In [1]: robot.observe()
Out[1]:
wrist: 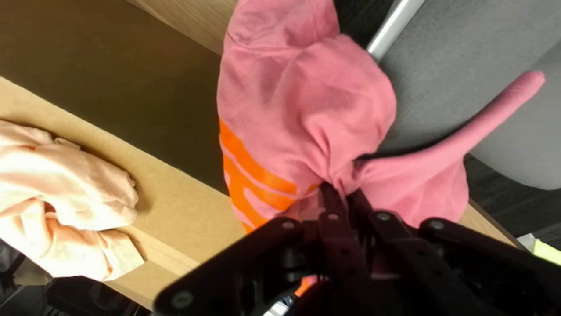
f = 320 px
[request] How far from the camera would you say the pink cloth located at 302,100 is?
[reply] The depth is 16.2 centimeters.
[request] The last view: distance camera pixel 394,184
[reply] Roughly 17.9 centimeters.
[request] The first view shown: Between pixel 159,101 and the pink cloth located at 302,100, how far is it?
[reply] Close to 30.8 centimeters.
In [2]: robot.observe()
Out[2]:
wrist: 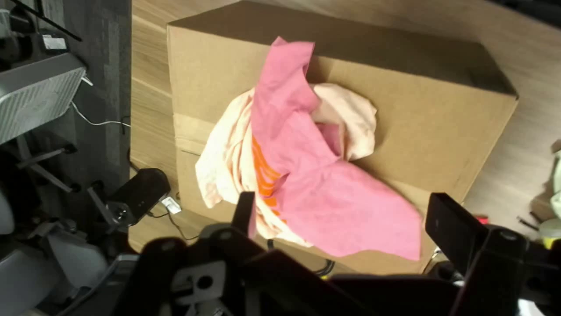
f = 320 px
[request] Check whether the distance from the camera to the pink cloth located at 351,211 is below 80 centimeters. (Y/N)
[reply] Y
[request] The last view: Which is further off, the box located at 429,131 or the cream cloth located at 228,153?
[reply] The cream cloth sits farther back.
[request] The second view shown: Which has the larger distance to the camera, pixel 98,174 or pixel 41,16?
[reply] It's pixel 98,174.
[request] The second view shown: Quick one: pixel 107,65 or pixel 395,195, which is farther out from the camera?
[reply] It's pixel 107,65.
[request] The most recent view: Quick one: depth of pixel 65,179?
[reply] About 295.0 centimeters from the camera.
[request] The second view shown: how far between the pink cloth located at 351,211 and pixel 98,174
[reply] Straight line: 281.1 centimeters.
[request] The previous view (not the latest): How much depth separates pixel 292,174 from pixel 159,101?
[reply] 25.6 centimeters.
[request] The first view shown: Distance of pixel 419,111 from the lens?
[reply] 17.3 centimeters or so.
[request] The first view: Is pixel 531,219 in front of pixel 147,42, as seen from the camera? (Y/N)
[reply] N
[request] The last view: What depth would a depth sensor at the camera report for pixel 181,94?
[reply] It's 51.9 centimeters away.
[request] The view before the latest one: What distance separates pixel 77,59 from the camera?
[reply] It's roughly 40.4 centimeters from the lens.
